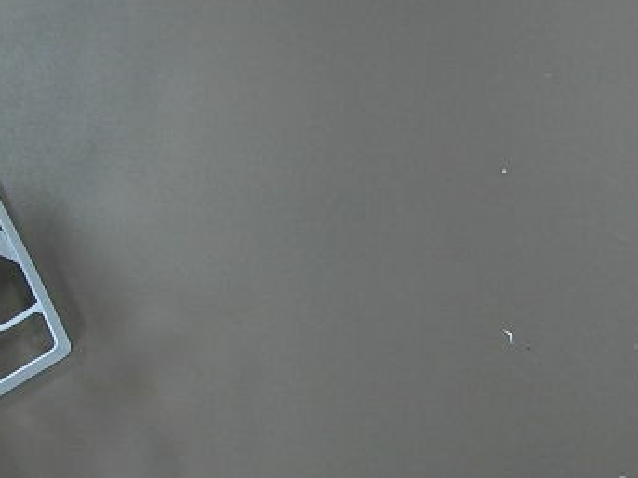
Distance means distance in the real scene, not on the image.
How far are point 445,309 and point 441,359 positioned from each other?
0.025m

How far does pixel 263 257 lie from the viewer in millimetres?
457

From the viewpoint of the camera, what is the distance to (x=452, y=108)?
0.458m

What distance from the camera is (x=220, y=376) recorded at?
44.4cm

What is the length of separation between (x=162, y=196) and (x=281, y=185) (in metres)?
0.066

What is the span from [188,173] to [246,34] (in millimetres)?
86

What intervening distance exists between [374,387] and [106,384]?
140mm

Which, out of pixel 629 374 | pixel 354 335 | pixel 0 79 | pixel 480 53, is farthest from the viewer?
pixel 0 79

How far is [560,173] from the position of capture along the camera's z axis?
17.14 inches

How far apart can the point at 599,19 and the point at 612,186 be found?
0.309 ft

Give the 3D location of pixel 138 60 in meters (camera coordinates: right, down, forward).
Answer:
(-0.101, -0.101, 0.506)

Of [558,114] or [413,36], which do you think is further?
[413,36]

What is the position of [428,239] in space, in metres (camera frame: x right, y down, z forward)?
(0.056, 0.000, 0.441)

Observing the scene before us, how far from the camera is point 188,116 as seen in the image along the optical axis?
1.607 ft

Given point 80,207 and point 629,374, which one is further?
point 80,207

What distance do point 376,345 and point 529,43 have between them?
18.0cm

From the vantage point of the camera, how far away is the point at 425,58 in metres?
0.469

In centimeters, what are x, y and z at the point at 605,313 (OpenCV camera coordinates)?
(14.0, 3.6, 41.1)

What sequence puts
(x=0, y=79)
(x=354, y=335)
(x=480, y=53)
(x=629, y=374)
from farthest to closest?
(x=0, y=79), (x=480, y=53), (x=354, y=335), (x=629, y=374)

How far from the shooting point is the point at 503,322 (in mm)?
420

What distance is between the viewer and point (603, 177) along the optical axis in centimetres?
43.0

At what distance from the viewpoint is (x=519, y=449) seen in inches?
15.82

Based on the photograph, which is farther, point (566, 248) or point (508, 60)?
point (508, 60)
